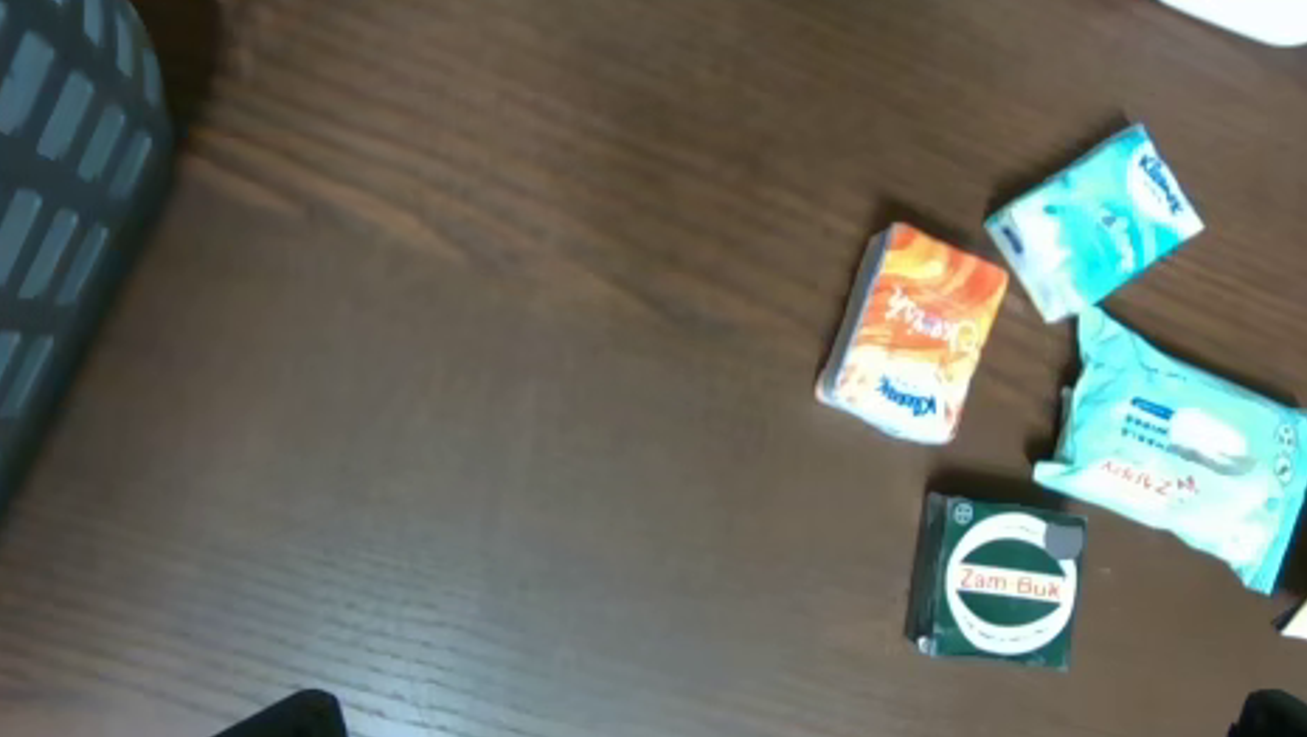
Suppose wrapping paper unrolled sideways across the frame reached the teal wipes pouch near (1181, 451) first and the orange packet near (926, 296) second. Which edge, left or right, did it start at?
right
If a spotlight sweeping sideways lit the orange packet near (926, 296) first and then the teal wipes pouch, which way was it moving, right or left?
right
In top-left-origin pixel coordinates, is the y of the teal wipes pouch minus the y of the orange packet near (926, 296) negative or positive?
positive
